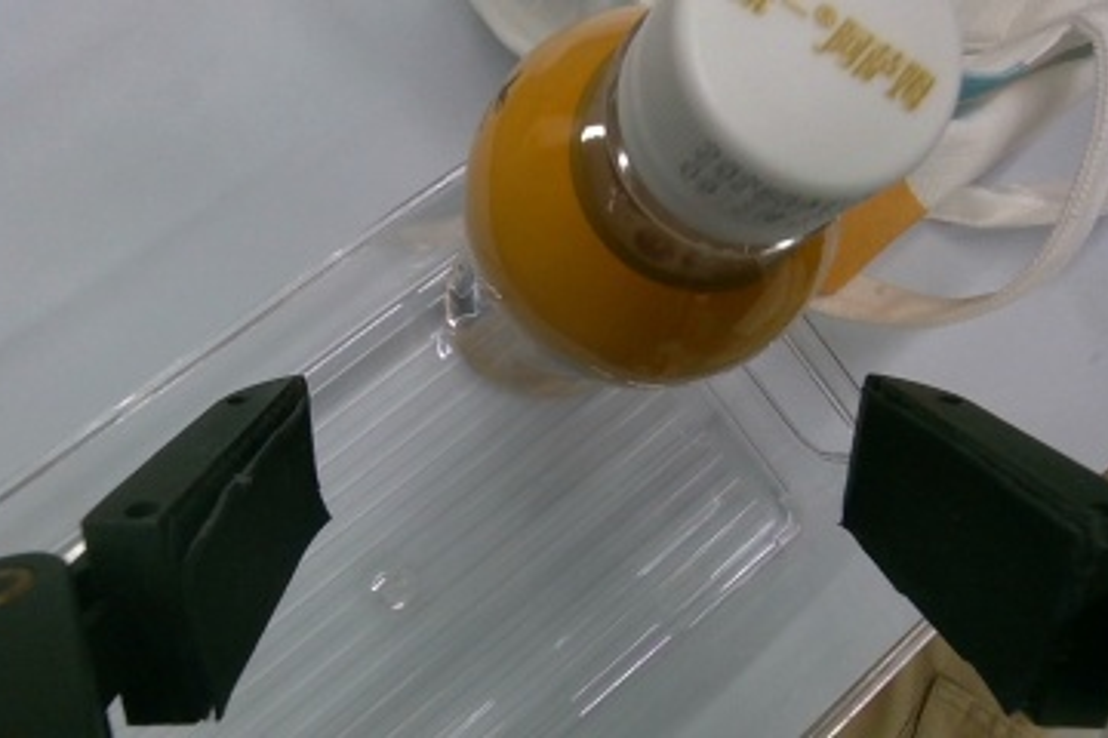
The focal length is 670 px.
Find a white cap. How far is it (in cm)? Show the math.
Pixel: (789, 96)
Endpoints: (620, 121), (946, 121)
Size in the image = 946 - 620 = 326 px
Actual size ≈ 3.1 cm
Depth = focal length · actual size / size in the image = 670 · 3.1 / 326 = 6.4 cm
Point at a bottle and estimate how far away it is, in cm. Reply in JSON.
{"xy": [697, 121], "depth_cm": 6.1}
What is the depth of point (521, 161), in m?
0.092
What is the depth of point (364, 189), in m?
0.224
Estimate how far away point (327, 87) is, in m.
0.224
